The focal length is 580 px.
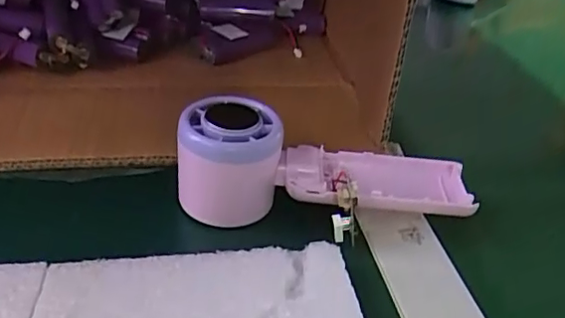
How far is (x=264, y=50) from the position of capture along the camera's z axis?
53.1 centimetres

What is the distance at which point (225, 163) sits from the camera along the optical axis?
29.4 cm

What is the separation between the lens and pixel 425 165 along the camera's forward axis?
1.159 feet

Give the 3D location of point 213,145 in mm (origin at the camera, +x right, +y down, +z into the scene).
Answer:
(-35, -7, 294)

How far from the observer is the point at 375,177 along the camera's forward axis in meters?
0.35

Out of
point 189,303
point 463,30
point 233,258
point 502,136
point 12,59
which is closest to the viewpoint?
point 189,303

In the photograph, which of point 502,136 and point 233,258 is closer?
point 233,258

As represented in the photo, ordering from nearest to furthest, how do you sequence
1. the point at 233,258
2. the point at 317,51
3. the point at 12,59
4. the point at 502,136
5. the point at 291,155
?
the point at 233,258, the point at 291,155, the point at 12,59, the point at 317,51, the point at 502,136

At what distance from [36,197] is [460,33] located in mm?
610

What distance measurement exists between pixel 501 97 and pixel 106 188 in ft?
2.47

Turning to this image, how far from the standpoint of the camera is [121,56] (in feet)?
1.57

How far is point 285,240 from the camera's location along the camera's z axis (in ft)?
0.97

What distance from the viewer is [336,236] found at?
0.30 m

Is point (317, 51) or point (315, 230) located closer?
point (315, 230)

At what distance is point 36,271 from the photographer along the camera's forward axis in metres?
0.27

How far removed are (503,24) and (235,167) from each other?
90.2 centimetres

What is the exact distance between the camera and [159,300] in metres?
0.26

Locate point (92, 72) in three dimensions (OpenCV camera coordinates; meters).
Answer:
(-0.149, -0.068, 0.453)

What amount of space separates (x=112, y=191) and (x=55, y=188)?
3.3 centimetres

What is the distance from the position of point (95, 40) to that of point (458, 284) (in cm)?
33.9

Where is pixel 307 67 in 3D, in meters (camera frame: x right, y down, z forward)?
(0.022, -0.081, 0.508)

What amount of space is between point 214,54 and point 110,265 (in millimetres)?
256

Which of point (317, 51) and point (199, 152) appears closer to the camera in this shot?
point (199, 152)
